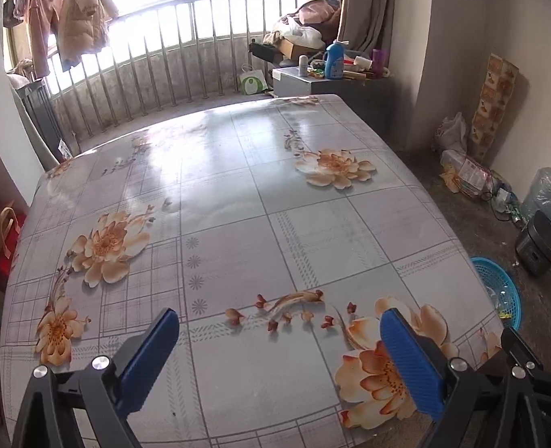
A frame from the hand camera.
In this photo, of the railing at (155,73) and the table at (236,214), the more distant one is the railing.
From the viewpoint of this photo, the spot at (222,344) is 177 millimeters away.
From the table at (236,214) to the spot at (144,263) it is 115 millimeters.
